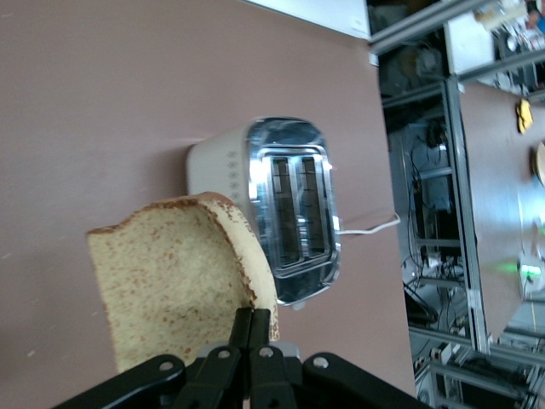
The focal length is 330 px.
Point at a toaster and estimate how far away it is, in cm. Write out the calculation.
Position in the image: (269, 165)
Opposite edges: (241, 128), (309, 297)
Span in pixels = √((309 - 241)² + (297 - 128)²) = 182 px
Physical span ≈ 23.9 cm
Depth = focal length × physical span / span in pixels = 330 × 23.9 / 182 = 43.3 cm
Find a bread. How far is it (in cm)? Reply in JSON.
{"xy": [182, 263], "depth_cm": 18.4}
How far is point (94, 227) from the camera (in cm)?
43.4
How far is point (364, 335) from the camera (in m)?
0.826
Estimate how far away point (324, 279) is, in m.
0.464
